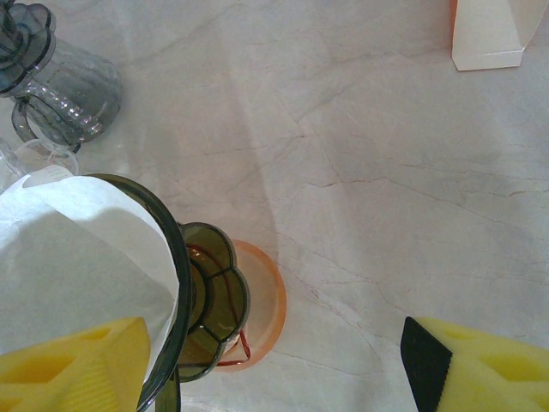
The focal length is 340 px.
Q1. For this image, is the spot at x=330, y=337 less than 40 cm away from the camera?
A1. Yes.

